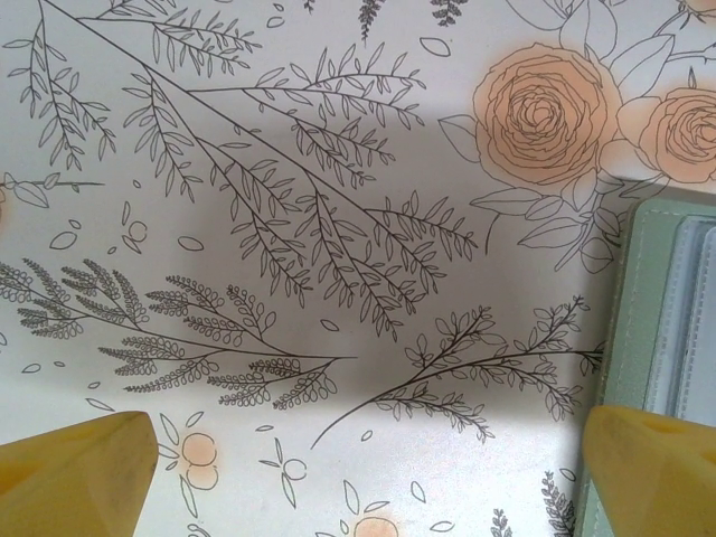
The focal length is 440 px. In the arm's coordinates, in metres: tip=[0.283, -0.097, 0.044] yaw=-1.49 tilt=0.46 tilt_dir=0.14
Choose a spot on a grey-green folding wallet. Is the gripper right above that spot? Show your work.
Grey-green folding wallet: pixel (660, 363)
Going straight down, the gripper lands at: (373, 388)
Error right in the picture ≈ 0.080 m
Error up in the picture ≈ 0.007 m
Picture right, in the arm's axes = (cos(yaw), sin(yaw)) = (cos(-1.49), sin(-1.49)) = (0.081, -0.997)
Picture up, in the arm's axes = (-sin(yaw), cos(yaw)) = (0.997, 0.081)
Move = error right × picture right + error up × picture up = 0.080 × (0.081, -0.997) + 0.007 × (0.997, 0.081) = (0.013, -0.079) m
Target = tip + move = (0.283, -0.097) + (0.013, -0.079) = (0.296, -0.176) m
Distance to move = √(0.013² + (-0.079)²) = 0.080 m
Lined up (within 0.02 m)? 0.080 ≥ 0.02, so no
